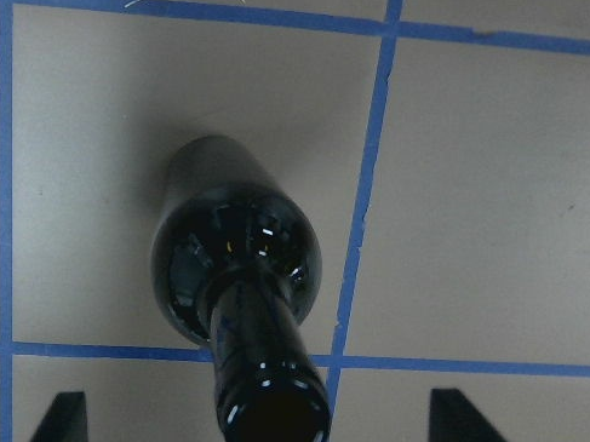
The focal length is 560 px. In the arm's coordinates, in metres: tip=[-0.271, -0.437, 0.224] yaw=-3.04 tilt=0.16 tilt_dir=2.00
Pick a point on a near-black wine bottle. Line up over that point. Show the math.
Near-black wine bottle: at (235, 263)
Spot straight below the gripper: (253, 402)
Error right in the picture ≈ -0.001 m
Error up in the picture ≈ 0.022 m
Picture right, in the arm's axes = (cos(yaw), sin(yaw)) = (cos(-3.04), sin(-3.04)) = (-0.995, -0.101)
Picture up, in the arm's axes = (-sin(yaw), cos(yaw)) = (0.101, -0.995)
Move = error right × picture right + error up × picture up = -0.001 × (-0.995, -0.101) + 0.022 × (0.101, -0.995) = (0.003, -0.022) m
New position = tip + move = (-0.271, -0.437) + (0.003, -0.022) = (-0.268, -0.459) m
Length of the move = √(0.003² + (-0.022)²) = 0.022 m
Lined up to begin with (within 0.02 m)? 0.022 ≥ 0.02, so no
